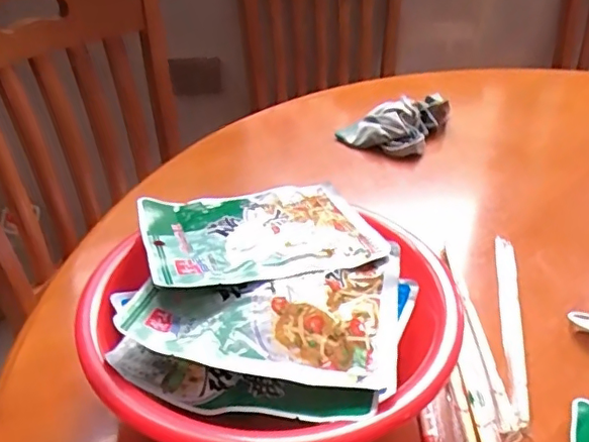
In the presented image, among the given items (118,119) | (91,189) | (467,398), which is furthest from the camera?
(91,189)

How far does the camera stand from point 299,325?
31.8 centimetres

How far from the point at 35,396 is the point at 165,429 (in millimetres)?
149

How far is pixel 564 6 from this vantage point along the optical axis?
4.972 ft

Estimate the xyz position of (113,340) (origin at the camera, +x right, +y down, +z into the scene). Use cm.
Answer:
(-10.3, 6.8, 32.4)

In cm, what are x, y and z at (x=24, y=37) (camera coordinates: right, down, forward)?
(-37.8, -25.7, 80.3)

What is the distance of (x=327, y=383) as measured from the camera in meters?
0.29

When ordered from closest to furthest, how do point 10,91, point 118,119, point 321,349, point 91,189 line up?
point 321,349 < point 10,91 < point 118,119 < point 91,189

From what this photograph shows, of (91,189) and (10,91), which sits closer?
(10,91)

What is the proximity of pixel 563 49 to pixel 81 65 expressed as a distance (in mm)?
1265

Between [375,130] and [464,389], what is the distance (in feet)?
1.27

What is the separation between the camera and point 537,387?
39.1 centimetres

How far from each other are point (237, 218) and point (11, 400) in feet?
0.62

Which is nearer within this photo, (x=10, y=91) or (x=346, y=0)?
(x=10, y=91)

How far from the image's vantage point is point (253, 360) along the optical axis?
0.996 ft

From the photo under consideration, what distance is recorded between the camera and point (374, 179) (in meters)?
0.63

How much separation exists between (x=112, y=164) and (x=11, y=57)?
0.38 meters

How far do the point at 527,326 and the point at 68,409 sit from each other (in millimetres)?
338

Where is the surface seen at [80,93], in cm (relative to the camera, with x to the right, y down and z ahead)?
(-35.7, -21.3, 95.3)

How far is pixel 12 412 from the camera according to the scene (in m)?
0.36

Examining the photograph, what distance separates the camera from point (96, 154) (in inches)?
45.25

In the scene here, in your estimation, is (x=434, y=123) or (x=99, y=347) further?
(x=434, y=123)

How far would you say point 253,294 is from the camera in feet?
1.11
